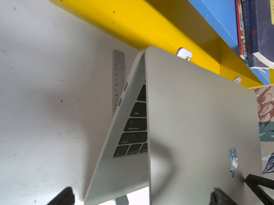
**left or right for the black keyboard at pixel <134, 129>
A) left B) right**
A)

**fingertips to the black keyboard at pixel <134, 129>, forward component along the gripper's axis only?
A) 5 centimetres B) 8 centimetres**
B)

